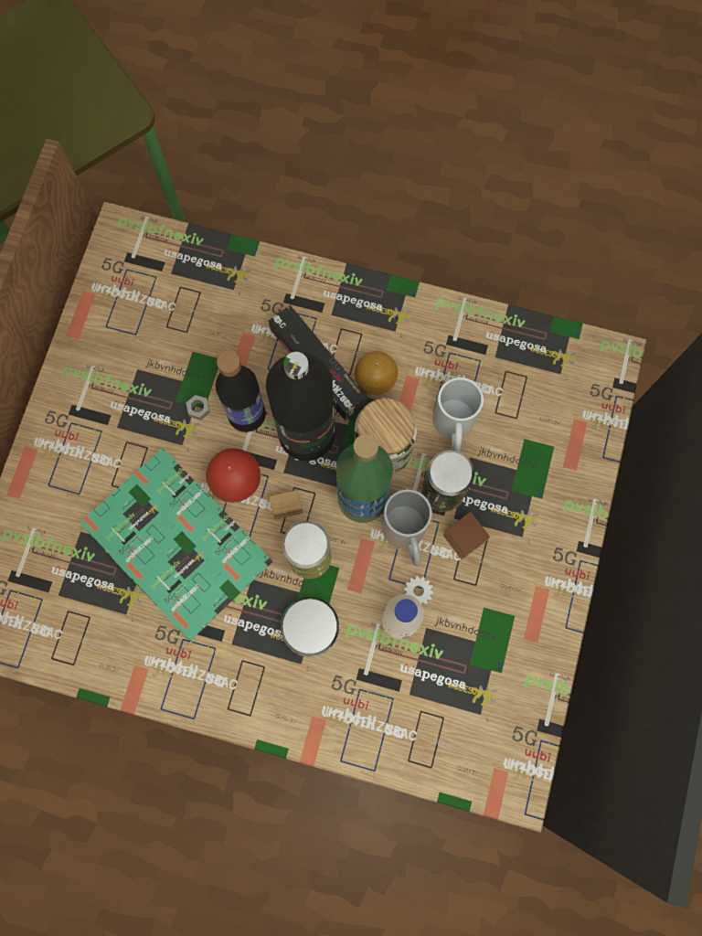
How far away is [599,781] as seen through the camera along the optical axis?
1369 mm

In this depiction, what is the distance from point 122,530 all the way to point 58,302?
433mm

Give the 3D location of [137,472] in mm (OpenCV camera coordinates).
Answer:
(-325, 6, 1448)

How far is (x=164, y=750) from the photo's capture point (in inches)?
84.58

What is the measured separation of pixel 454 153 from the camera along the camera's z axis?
99.16 inches

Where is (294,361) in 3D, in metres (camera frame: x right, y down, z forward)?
(-0.069, -0.131, 1.172)

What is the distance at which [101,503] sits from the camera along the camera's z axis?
1436mm

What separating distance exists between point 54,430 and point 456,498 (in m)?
0.631

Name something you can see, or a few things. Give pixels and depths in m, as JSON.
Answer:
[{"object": "bottle", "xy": [364, 480], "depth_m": 1.230}, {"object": "block", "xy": [285, 505], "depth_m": 1.408}]

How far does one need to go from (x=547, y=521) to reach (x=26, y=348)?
865mm

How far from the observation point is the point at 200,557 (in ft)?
4.646

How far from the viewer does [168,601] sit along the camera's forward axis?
140.0cm

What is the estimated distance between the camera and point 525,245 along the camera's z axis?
96.61 inches

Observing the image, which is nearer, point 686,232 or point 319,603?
point 319,603

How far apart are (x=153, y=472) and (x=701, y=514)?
78.8cm

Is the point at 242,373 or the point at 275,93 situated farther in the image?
the point at 275,93

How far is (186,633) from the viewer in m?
1.389

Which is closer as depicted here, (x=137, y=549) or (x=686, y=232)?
(x=137, y=549)
